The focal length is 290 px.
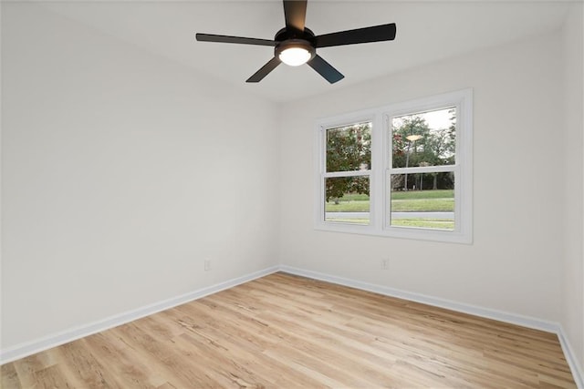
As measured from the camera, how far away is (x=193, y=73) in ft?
10.6

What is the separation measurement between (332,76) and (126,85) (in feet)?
6.20

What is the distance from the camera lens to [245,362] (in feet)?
6.82

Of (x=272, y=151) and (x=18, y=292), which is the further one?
(x=272, y=151)

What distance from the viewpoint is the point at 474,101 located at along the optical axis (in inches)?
112

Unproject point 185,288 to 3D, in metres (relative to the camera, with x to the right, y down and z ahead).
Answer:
(-1.17, 1.03, 3.20)

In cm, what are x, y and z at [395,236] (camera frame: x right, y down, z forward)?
(120, 48, 336)

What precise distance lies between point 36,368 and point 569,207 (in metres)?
3.99

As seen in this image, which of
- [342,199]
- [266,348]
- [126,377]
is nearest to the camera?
[126,377]

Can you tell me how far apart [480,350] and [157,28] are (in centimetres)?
364

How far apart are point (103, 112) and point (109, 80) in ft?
0.96

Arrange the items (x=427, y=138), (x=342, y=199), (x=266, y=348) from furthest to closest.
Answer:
(x=342, y=199) > (x=427, y=138) > (x=266, y=348)

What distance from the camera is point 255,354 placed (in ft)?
7.11

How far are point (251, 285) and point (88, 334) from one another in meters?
1.77

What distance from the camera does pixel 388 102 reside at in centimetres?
341

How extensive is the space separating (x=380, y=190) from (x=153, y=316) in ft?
9.19

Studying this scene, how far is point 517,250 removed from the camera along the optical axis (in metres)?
2.63

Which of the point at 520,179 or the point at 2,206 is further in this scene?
the point at 520,179

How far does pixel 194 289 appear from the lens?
10.8 feet

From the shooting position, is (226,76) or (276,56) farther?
(226,76)

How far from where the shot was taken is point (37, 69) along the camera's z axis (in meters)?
2.18

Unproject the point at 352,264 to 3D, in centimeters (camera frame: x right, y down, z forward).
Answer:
(77, 89, 370)

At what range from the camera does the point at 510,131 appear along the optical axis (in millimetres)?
2656
